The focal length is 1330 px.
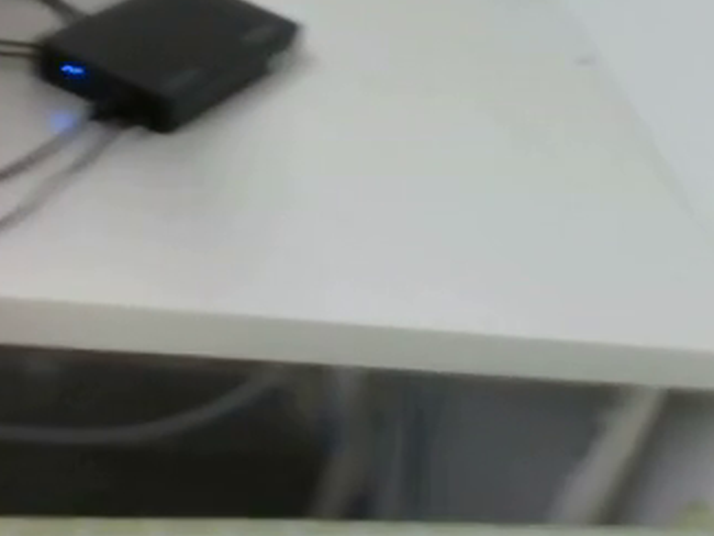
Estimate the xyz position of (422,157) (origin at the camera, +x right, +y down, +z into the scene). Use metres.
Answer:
(0.051, -0.086, 1.027)

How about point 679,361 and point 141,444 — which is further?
point 141,444

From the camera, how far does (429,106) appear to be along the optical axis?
1.10m

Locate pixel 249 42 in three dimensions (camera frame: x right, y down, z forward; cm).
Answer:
(-8.4, -17.6, 104.1)

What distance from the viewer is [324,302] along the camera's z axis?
0.84 metres

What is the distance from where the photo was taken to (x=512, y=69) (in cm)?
120.0

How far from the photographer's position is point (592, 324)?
895mm

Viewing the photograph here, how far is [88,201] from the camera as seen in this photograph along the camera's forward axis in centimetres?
87.2

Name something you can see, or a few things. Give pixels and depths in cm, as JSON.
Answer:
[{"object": "white side table", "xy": [308, 220], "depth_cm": 91.4}, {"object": "black box", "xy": [176, 49], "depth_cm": 100.3}]

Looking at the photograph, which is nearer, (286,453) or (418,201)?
(418,201)

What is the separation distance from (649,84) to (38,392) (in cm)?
79.9

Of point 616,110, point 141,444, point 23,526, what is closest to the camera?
point 23,526

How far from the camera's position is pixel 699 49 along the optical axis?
1087 millimetres

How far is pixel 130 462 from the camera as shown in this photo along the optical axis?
1.59m

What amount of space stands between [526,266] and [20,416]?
835 millimetres

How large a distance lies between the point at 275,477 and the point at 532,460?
1.469ft

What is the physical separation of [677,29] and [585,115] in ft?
0.35

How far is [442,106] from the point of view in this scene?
43.51 inches
